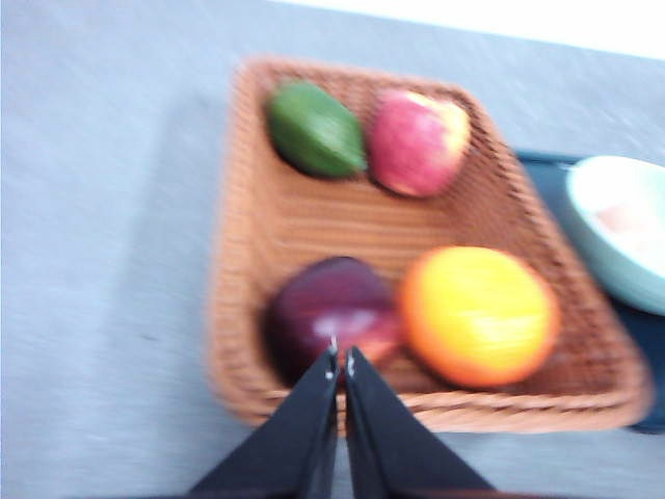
<question>Which of the surface at (347, 183) or the surface at (396, 350) is the shorter distance from the camera? Return JSON.</question>
<answer>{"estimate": "surface at (396, 350)"}</answer>
<question>I want to know how far the surface at (421, 294) is from the camera. In m, please. Return JSON.</question>
<answer>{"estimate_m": 0.237}</answer>
<question>Length of the straight line joining the surface at (234, 419) and the surface at (388, 343) (m)? Return JSON.</question>
<answer>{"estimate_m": 0.088}</answer>
<question>Is the surface at (388, 343) less than 0.11m from the camera? Return JSON.</question>
<answer>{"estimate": false}</answer>
